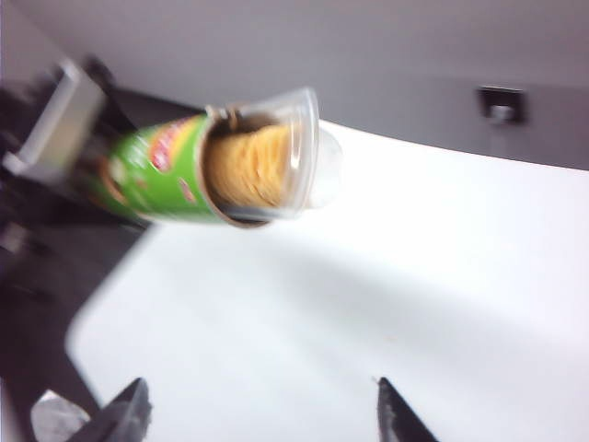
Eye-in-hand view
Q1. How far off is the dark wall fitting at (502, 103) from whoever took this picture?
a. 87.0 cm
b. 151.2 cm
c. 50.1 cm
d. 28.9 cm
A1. a.

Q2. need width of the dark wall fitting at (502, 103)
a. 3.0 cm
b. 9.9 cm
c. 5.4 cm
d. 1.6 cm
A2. b.

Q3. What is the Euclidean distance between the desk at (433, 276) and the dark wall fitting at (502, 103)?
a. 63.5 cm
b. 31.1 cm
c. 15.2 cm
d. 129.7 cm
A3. a.

